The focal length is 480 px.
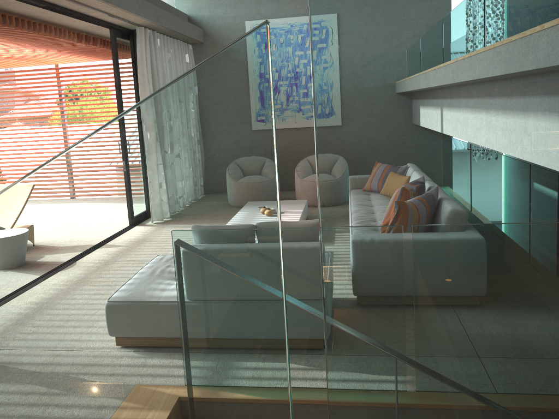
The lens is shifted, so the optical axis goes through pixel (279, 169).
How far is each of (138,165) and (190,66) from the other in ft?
29.5

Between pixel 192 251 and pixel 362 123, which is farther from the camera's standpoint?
pixel 192 251

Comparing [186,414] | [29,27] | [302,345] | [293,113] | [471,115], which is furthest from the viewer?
[293,113]

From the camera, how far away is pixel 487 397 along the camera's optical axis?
54cm

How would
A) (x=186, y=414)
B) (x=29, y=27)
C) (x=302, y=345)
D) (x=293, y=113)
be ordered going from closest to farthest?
(x=186, y=414)
(x=302, y=345)
(x=29, y=27)
(x=293, y=113)

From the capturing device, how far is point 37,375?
0.62 m

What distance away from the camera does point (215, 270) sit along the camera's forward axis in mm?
568

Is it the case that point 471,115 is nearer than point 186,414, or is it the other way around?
point 471,115

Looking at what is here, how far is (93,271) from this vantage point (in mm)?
590

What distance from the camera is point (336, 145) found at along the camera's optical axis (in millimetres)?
529

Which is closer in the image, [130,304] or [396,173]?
[396,173]

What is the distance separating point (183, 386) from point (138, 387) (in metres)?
0.06

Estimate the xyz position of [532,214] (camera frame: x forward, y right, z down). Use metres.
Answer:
(0.51, 0.27, 0.05)

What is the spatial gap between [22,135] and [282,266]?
69.6 ft

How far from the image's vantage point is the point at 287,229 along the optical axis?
2748 mm

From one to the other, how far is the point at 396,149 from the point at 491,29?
153mm

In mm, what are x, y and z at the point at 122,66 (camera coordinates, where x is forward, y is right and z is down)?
(7232, -2353, -1533)

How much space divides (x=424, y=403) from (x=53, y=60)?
981 centimetres

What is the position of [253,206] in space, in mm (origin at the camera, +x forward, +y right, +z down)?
(552, -30, 43)

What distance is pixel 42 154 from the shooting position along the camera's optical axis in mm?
17324

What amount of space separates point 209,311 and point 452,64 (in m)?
0.39

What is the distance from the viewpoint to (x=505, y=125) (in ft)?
1.65

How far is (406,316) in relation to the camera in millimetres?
544
